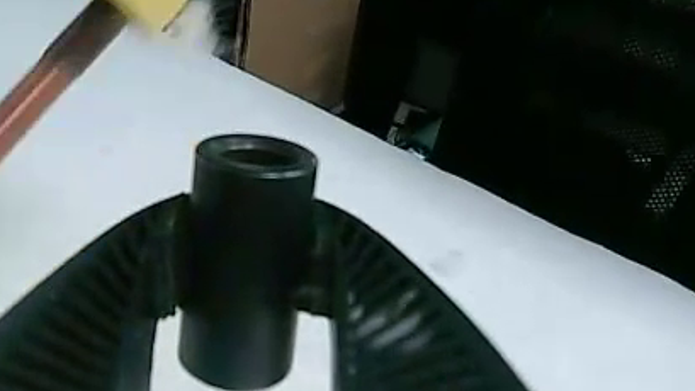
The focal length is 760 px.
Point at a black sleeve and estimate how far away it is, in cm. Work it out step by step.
Pixel: (248, 279)
Edges: (176, 258), (312, 268)
Span in pixels = √((312 - 176)² + (268 - 258)²) = 136 px
Real span ≈ 2.1 cm
Distance from the camera = focal length × real span / span in pixels = 760 × 2.1 / 136 = 11.7 cm
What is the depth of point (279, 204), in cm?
11.4
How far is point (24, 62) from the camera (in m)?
0.463
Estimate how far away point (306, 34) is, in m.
1.356
